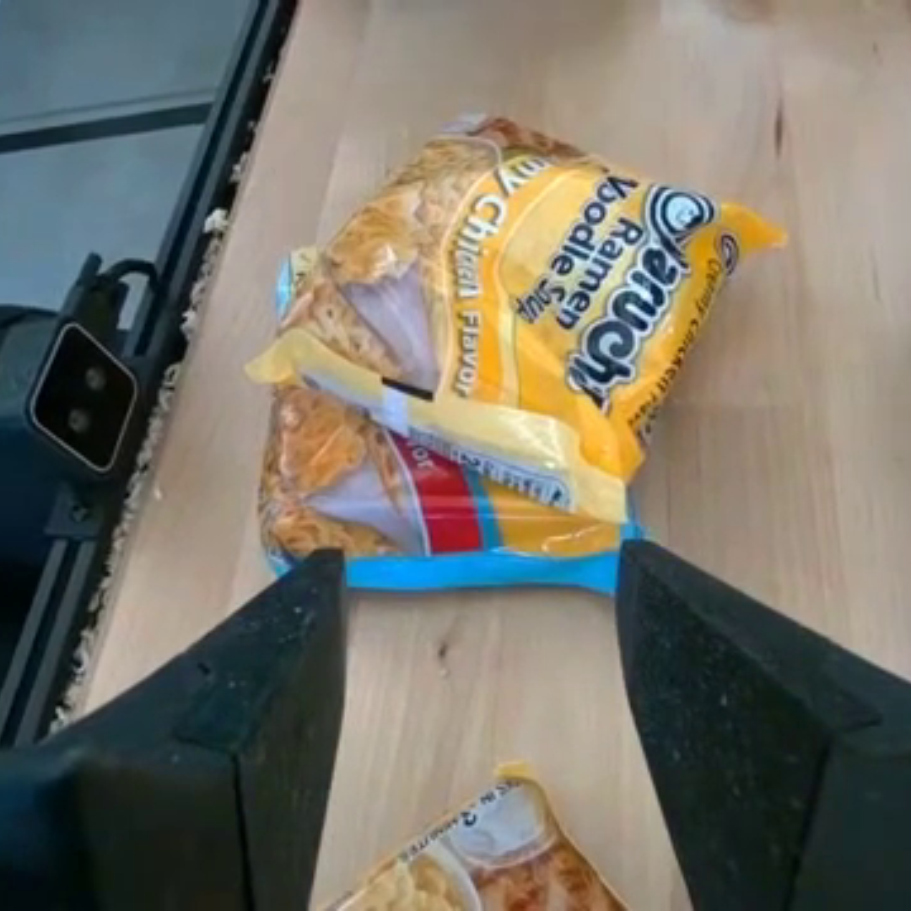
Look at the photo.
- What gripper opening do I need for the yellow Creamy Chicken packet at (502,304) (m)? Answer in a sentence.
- The yellow Creamy Chicken packet at (502,304) is roughly 0.102 meters across.
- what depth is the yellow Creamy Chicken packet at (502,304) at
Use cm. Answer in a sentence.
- The z-distance from the camera to the yellow Creamy Chicken packet at (502,304) is 22.0 centimeters.
